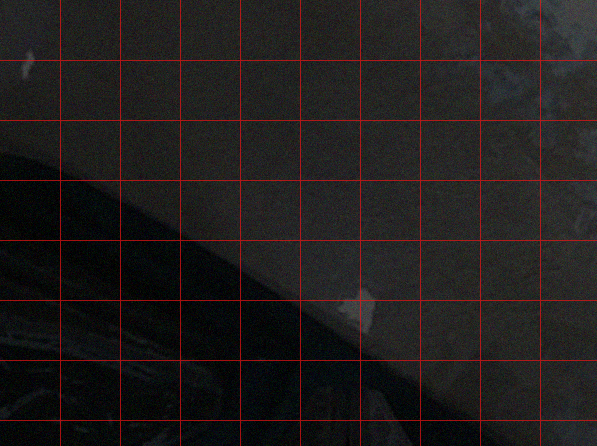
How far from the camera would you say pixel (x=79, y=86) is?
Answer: approximately 18.2 centimetres
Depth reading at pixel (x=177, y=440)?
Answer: approximately 16.3 centimetres
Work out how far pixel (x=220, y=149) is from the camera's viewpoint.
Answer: approximately 17.7 centimetres
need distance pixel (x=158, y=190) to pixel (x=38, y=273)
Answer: approximately 4.6 centimetres
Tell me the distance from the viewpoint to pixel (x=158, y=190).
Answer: approximately 18.1 centimetres
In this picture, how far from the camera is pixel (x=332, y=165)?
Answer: approximately 17.2 centimetres
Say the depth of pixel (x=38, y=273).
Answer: approximately 13.9 centimetres
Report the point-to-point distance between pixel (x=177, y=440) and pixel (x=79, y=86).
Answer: approximately 7.1 centimetres
